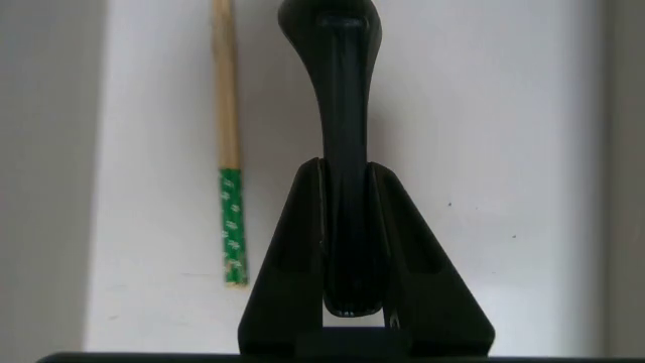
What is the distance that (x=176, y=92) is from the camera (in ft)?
0.725

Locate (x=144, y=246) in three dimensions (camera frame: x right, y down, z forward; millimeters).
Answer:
(-115, 44, 215)

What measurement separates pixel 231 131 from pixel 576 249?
0.767ft

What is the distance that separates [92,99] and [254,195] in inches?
4.75

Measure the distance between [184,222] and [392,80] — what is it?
16.5 centimetres

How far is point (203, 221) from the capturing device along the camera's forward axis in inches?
8.49

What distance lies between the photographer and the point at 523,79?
0.212 metres

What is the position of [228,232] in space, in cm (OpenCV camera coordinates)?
(-5.9, 3.4, 21.0)

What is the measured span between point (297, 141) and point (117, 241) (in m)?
0.135

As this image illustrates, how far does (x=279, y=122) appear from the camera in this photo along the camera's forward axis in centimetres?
21.9

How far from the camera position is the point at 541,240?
20.9cm

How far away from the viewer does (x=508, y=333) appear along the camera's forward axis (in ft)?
0.669

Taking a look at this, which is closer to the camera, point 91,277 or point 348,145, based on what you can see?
point 348,145

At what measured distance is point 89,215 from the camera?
211 millimetres

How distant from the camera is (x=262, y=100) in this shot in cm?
22.1

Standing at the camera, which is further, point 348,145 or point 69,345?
point 69,345

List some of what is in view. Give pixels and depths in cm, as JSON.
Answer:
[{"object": "spoon", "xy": [341, 120], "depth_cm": 13.0}, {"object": "chopsticks", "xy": [229, 151], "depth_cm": 21.5}]

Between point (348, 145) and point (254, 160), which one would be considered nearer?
point (348, 145)
